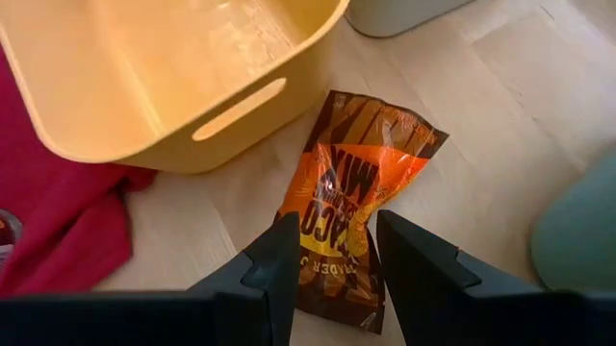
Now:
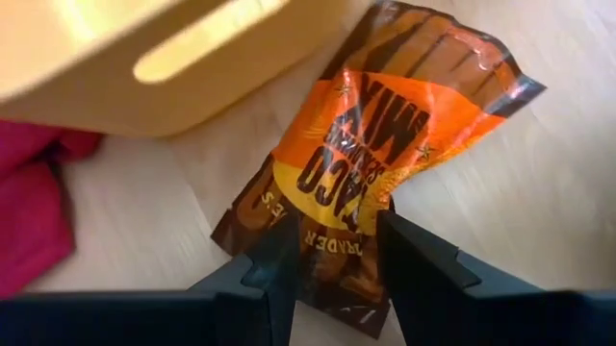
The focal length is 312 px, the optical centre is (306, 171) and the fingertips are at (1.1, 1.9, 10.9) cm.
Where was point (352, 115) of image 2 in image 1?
[330, 175]
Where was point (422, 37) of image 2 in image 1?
[364, 116]
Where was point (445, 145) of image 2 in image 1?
[393, 184]
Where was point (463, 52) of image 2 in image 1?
[392, 121]
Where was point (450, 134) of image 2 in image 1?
[394, 176]
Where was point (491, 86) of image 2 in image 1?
[415, 140]
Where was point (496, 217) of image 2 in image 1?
[440, 228]
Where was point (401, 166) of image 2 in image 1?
[368, 204]
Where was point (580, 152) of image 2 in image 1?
[492, 176]
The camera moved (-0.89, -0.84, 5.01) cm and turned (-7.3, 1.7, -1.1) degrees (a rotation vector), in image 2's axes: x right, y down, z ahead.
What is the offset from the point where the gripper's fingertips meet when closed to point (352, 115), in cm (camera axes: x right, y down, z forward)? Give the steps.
Same point in image 1: (330, 175)
Lens distortion: small
With the camera's turn undone = (330, 175) rotated by (7.3, -1.7, 1.1) degrees = (321, 135)
Parallax in x = 321 − 352 = -31 px
Pixels from centre = 321 − 306 = 15 px
Depth = (focal length × move right − pixels from centre × move ahead) ÷ parallax = (312 × (-0.89) − 15 × 5.01) ÷ (-31) = (-277.68 − 75.15) ÷ (-31) = -352.83 ÷ (-31) = 11.4 cm
Right of the camera = (x − centre x) × depth ÷ focal length = (352 − 306) × 11.4 ÷ 312 = 1.7 cm
Down from the camera = (y − centre y) × depth ÷ focal length = (115 − 171) × 11.4 ÷ 312 = -2.0 cm
Offset = (right, down, depth) − fingertips = (1.7, -2.0, 11.4) − (1.1, 1.9, 10.9) = (0.6, -3.9, 0.5) cm
Is that point where the fingertips would close? no
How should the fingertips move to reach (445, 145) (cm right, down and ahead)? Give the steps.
Same point in image 1: (393, 184)
Lens distortion: small
With the camera's turn undone = (393, 184) rotated by (7.3, -1.7, 1.1) degrees = (383, 146)
Parallax in x = 383 − 445 = -62 px
Pixels from centre = 383 − 306 = 77 px
Depth = (focal length × move right − pixels from centre × move ahead) ÷ parallax = (312 × (-0.89) − 77 × 5.01) ÷ (-62) = (-277.68 − 385.77) ÷ (-62) = -663.45 ÷ (-62) = 10.7 cm
Right of the camera = (x − centre x) × depth ÷ focal length = (445 − 306) × 10.7 ÷ 312 = 4.8 cm
Down from the camera = (y − centre y) × depth ÷ focal length = (145 − 171) × 10.7 ÷ 312 = -0.9 cm
Offset = (right, down, depth) − fingertips = (4.8, -0.9, 10.7) − (1.1, 1.9, 10.9) = (3.7, -2.8, -0.2) cm
Is that point where the fingertips would close? no
